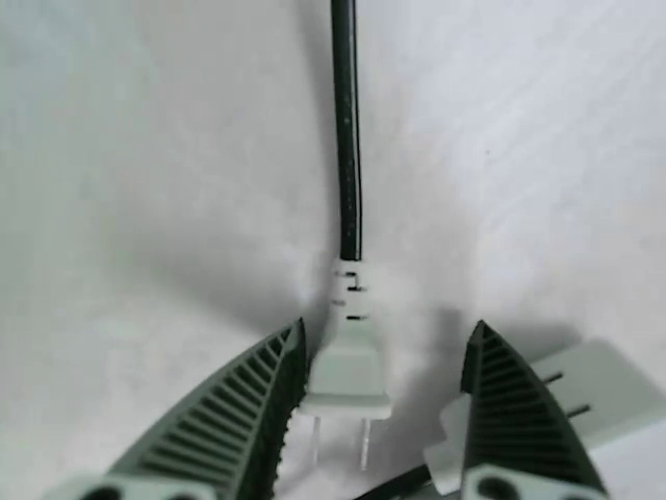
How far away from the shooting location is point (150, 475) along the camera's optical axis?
7.9cm

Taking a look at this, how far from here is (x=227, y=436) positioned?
88mm

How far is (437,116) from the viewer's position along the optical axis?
0.118 meters

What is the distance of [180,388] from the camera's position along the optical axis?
0.129 metres

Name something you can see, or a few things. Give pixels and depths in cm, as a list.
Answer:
- white outlet socket block (609,386): 11.7 cm
- white two-prong plug (349,369): 12.2 cm
- white table (126,156): 11.5 cm

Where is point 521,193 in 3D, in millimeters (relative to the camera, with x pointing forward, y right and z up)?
(124, 49, 15)

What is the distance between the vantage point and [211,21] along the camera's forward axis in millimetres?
110

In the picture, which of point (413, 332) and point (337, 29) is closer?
point (337, 29)

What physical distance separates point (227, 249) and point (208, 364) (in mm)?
32

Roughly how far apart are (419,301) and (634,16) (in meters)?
0.088

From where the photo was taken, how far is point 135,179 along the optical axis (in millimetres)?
117

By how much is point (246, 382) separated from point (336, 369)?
27mm

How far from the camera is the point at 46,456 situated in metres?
0.129

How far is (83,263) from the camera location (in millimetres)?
120

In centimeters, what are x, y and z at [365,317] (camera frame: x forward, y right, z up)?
(12.3, 0.9, -1.7)

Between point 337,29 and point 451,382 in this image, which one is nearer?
point 337,29

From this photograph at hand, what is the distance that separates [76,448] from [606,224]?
0.156m
